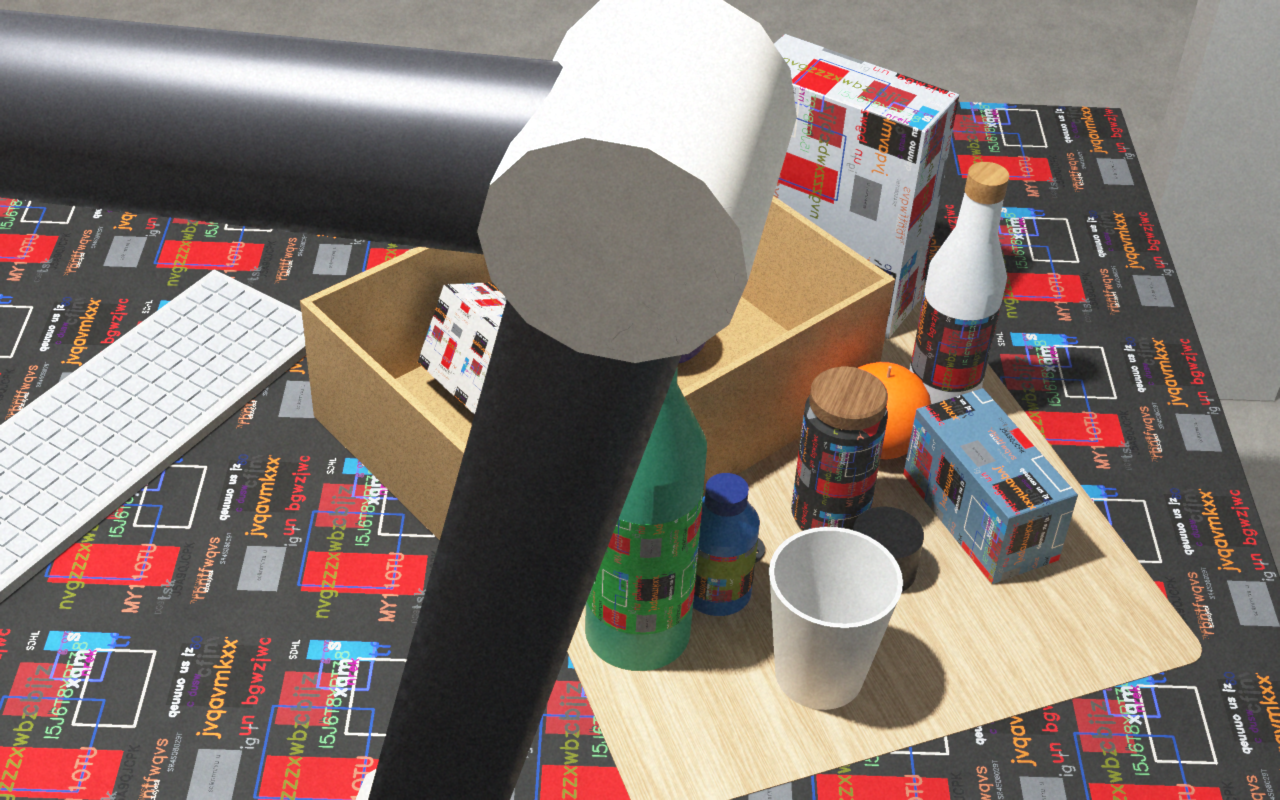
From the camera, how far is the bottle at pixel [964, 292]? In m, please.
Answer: ~1.33 meters
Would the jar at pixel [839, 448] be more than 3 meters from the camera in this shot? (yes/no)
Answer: no
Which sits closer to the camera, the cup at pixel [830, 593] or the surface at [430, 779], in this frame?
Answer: the surface at [430, 779]
